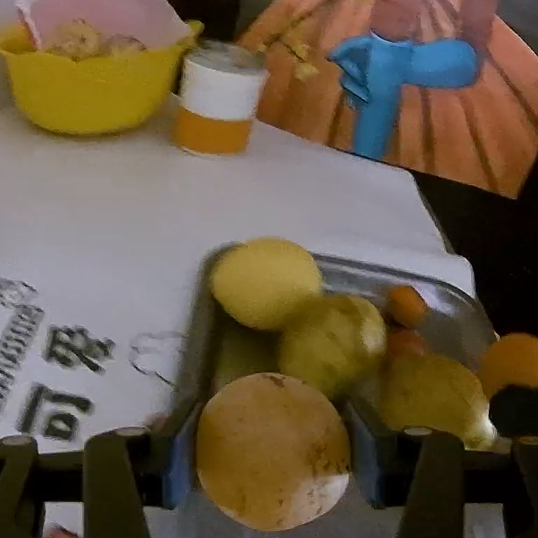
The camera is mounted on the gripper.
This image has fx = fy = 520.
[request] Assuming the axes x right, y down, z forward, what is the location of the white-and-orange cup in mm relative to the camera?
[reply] (-45, -192, 455)
